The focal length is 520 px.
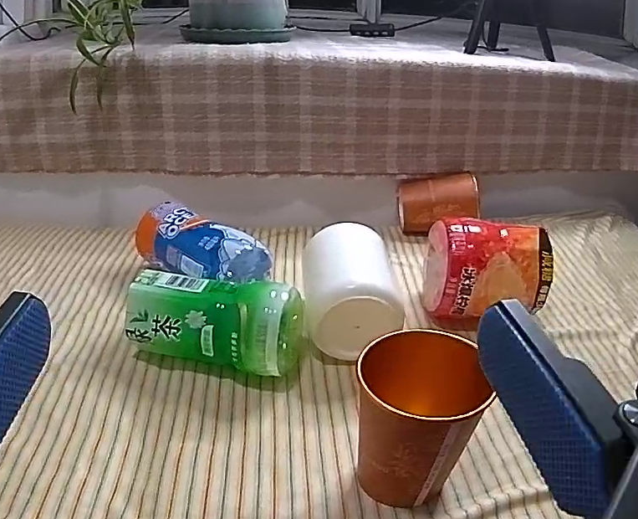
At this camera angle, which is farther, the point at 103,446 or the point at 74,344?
the point at 74,344

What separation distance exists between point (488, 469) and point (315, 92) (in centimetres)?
39.2

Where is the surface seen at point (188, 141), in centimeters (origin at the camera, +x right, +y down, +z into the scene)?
(-13.6, -12.1, 51.5)

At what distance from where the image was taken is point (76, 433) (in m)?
0.291

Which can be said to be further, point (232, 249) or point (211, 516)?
point (232, 249)

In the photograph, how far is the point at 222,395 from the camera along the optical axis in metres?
0.340

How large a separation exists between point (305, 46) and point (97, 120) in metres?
0.244

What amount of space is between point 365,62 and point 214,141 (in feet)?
0.590

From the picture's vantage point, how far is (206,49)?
493 mm

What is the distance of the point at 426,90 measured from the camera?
530 millimetres

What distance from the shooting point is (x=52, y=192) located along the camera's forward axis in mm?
518

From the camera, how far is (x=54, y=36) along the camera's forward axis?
1.942 feet

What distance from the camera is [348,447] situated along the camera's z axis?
30.9cm

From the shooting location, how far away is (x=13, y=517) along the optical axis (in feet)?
0.735

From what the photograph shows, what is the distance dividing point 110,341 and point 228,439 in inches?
5.23

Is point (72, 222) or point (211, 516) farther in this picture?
point (72, 222)

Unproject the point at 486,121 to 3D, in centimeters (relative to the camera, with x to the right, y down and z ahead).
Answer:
(19.6, -15.1, 55.8)

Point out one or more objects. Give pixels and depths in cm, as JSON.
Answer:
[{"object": "upright copper cup", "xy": [416, 421], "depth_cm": 22.5}, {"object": "striped worktop", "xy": [132, 463], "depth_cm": 27.8}]
